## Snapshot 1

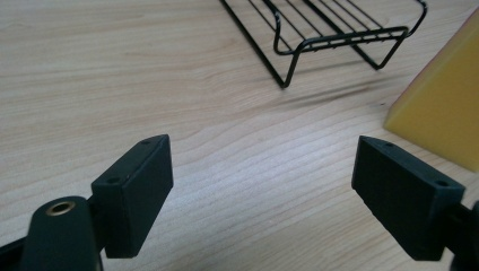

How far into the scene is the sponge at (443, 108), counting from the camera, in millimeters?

157mm

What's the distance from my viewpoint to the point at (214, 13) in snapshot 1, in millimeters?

260mm

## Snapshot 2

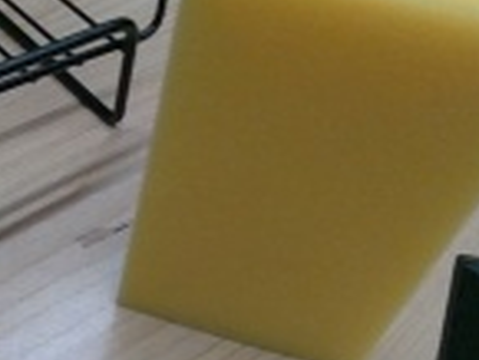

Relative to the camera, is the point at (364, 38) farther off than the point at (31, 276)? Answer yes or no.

No

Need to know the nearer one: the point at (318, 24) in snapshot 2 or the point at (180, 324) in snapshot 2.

The point at (318, 24) in snapshot 2

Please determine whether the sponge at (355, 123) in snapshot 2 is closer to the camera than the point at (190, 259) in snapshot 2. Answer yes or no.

Yes

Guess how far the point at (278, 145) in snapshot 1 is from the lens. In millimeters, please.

168mm

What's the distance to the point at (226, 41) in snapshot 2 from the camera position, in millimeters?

140mm

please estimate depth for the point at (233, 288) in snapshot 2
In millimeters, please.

189mm

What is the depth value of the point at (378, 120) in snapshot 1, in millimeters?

195mm

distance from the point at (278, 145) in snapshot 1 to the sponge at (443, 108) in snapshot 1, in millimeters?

108mm

